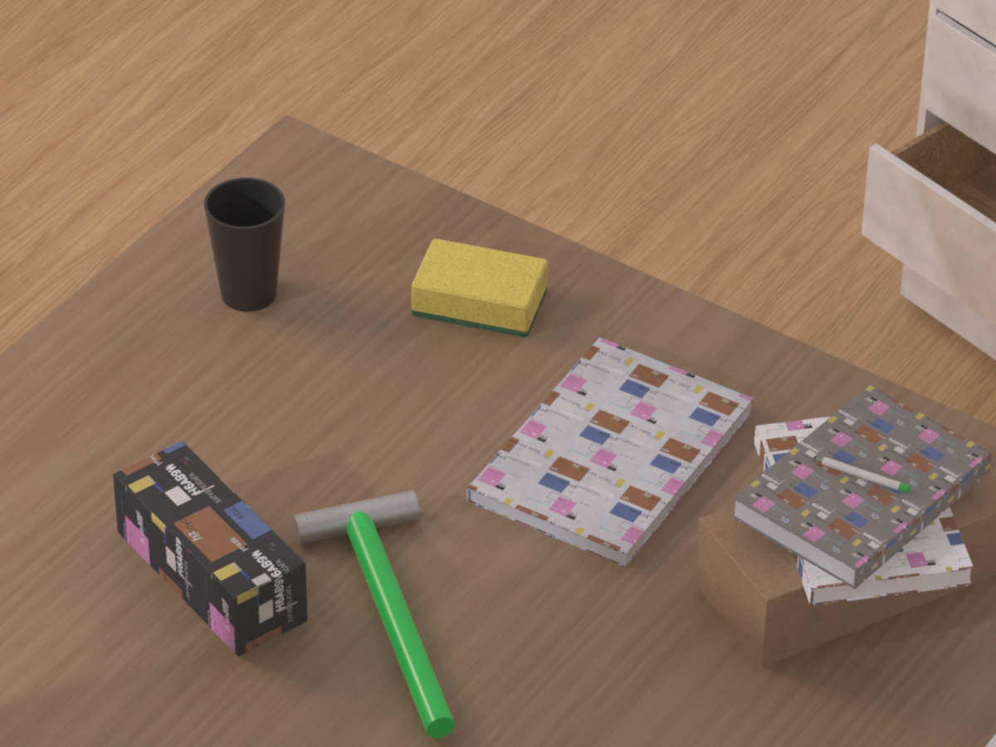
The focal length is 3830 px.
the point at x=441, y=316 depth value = 3.62 m.
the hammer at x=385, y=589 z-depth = 3.32 m.
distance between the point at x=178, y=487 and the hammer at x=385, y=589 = 0.20 m.
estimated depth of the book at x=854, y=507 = 3.26 m.
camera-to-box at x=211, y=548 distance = 3.29 m.
